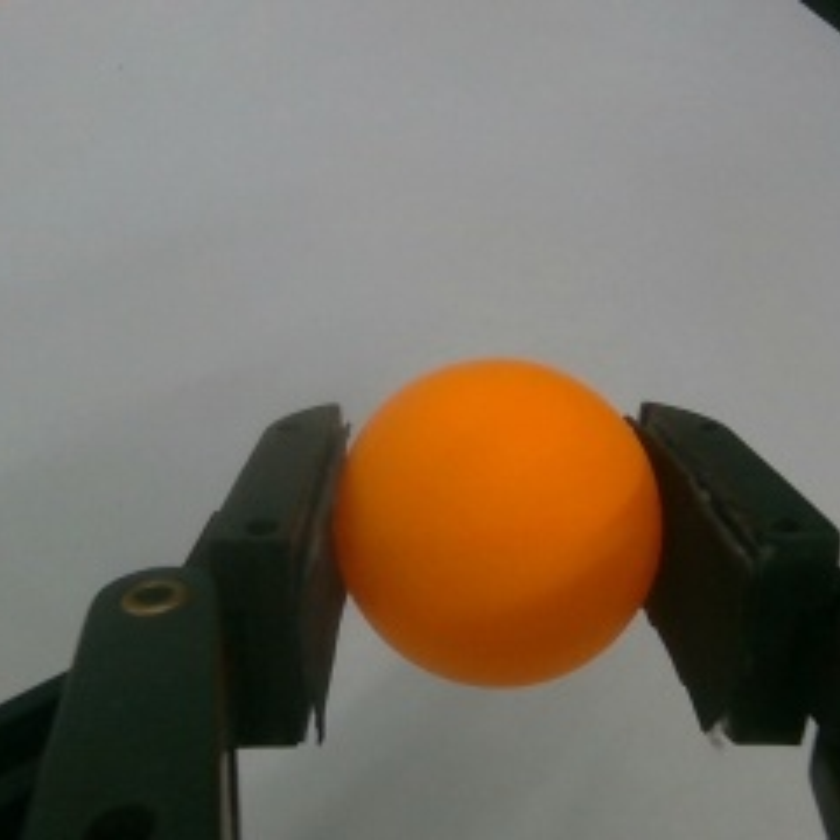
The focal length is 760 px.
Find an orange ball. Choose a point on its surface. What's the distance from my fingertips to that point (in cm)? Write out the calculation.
Where the fingertips would meet: at (481, 470), depth ~ 11.4 cm
Orange ball: at (495, 505), depth ~ 7.0 cm
Forward = object depth - fingertip depth = 7.0 - 11.4 = -4.4 cm
Right of the fingertips ~ -0.2 cm
Down from the fingertips ~ 0.0 cm
Total distance = sqrt(forward**2 + right**2 + down**2) = sqrt((-4.4)**2 + (-0.2)**2 + 0.0**2) = 4.4 cm
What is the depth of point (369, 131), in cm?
28.2
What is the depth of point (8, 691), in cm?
15.5
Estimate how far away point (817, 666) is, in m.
0.07
